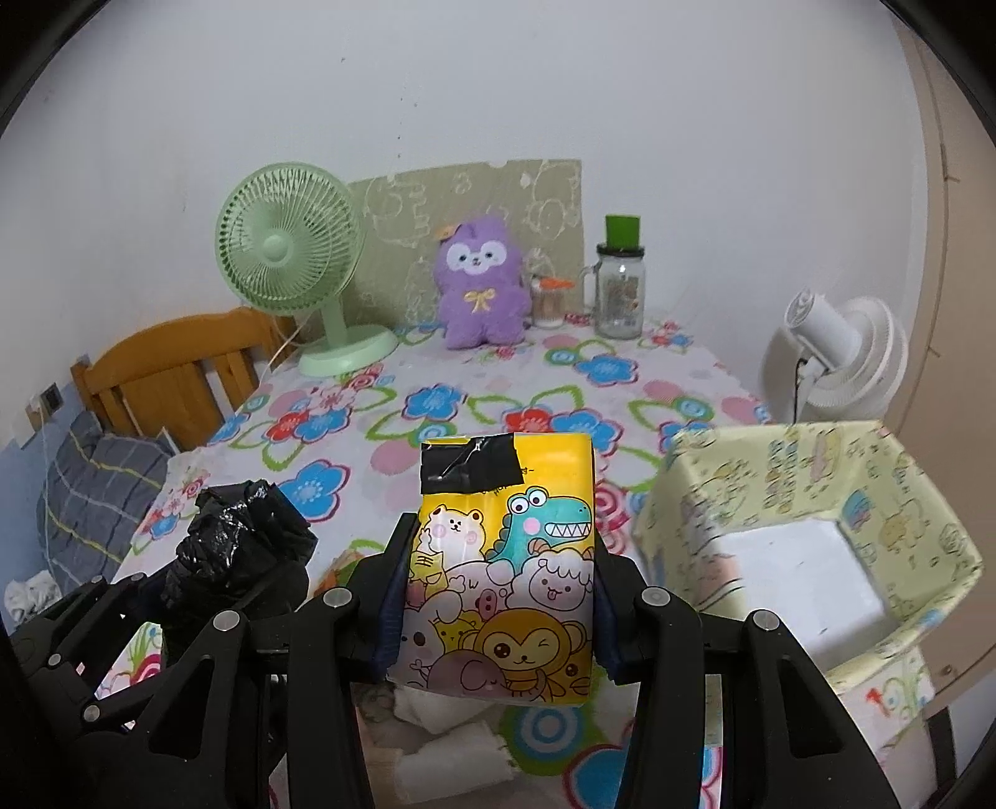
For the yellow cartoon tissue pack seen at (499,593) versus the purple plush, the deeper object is the purple plush.
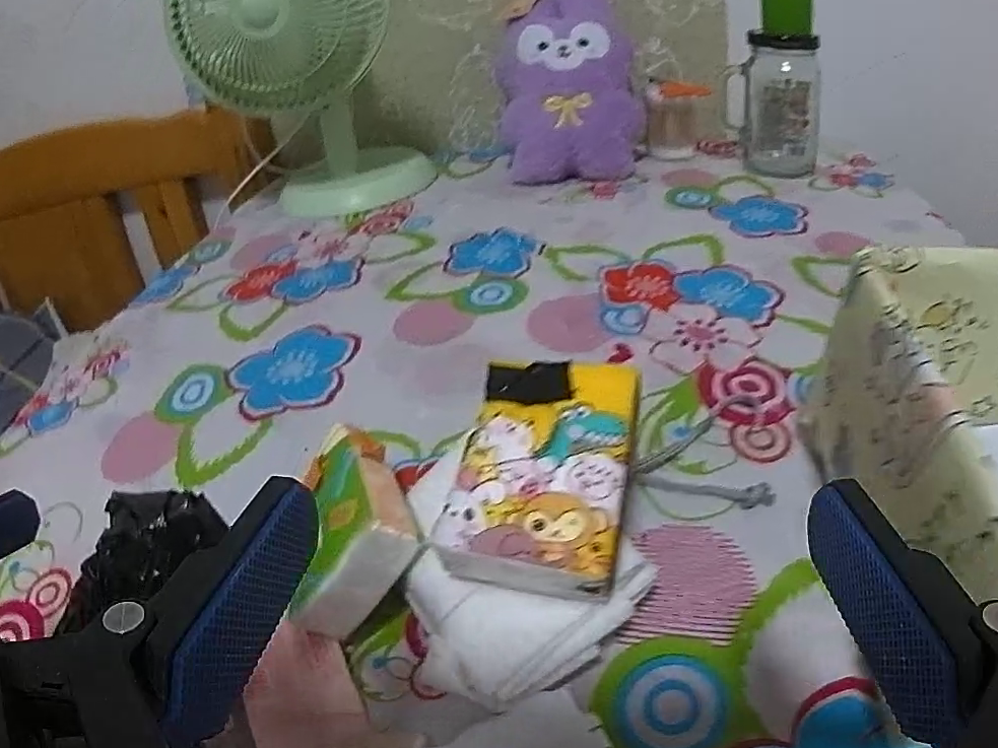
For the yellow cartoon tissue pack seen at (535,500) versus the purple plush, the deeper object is the purple plush.
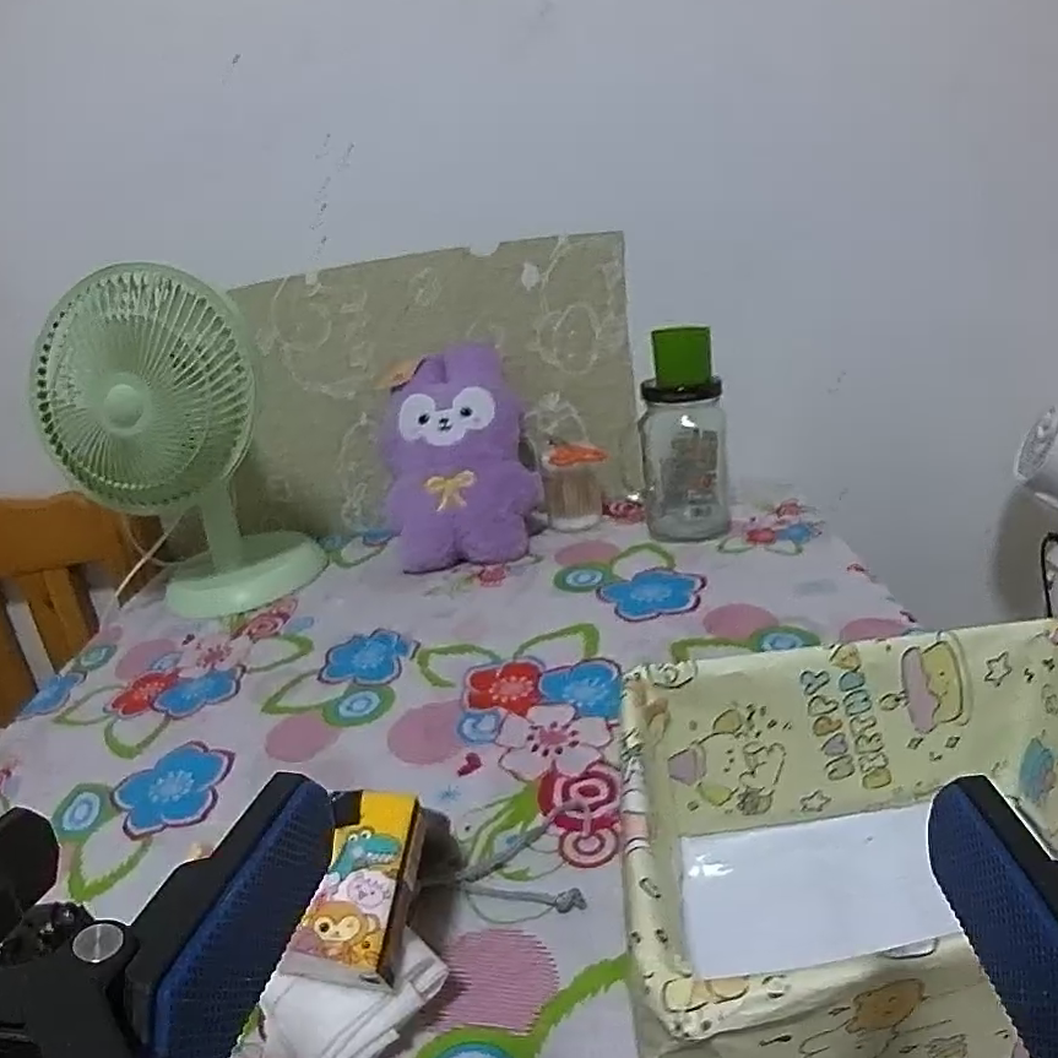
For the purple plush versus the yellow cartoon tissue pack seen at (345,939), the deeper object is the purple plush.
